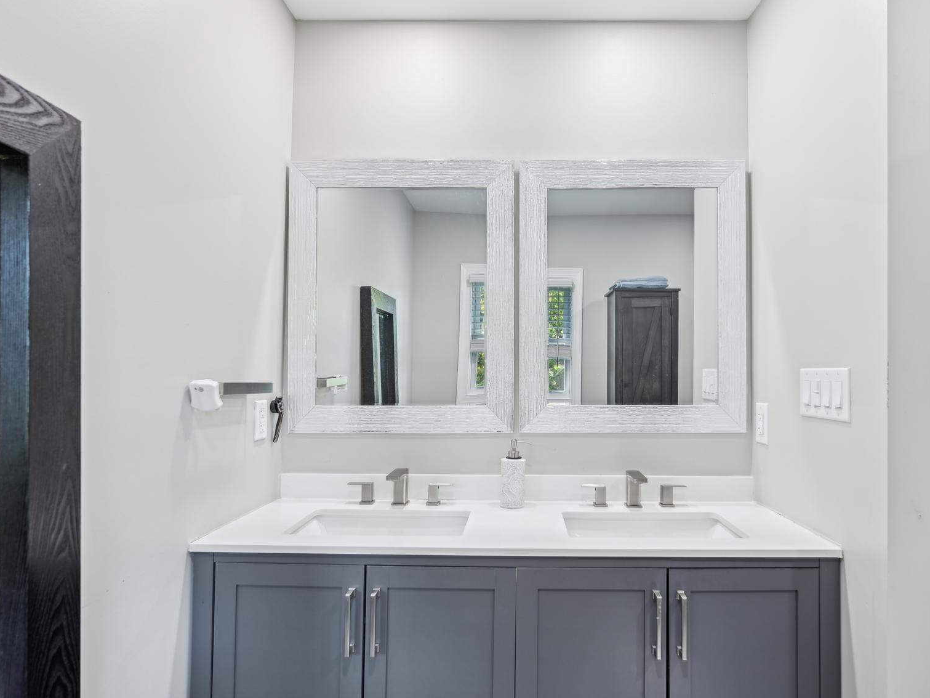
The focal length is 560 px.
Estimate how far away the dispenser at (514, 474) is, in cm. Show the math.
Endpoints: (513, 439), (511, 508)
True size ≈ 21.2 cm
Size in pixels = √((513 - 511)² + (508 - 439)²) = 69 px
Depth = focal length · true size / size in pixels = 560 · 21.2 / 69 = 172.1 cm
